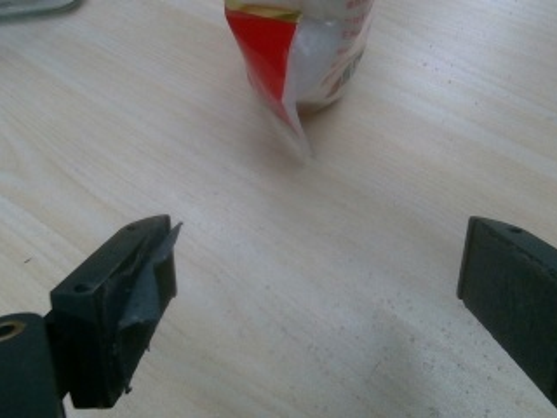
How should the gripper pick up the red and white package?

Move forward to it first, then close gently around its body rather than pulling on the loose, pointed flap of wrapping.

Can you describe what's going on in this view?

Two dark gripper jaws are held apart above a pale, wood-grained surface. Beyond them, near the top edge, is a partly cut-off package in red, white and gold, and the edge of a greyish-green item shows in the top left corner. The space between the jaws is empty, with some small dark specks on the surface.

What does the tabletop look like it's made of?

Pale wood or wood-look laminate.

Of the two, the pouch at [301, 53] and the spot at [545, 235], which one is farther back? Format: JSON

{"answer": "spot at [545, 235]"}

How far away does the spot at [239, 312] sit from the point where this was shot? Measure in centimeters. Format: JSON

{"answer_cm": 13.5}

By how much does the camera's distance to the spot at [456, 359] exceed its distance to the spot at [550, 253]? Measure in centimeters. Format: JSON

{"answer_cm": 5.2}

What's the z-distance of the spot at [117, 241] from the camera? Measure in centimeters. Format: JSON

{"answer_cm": 8.0}

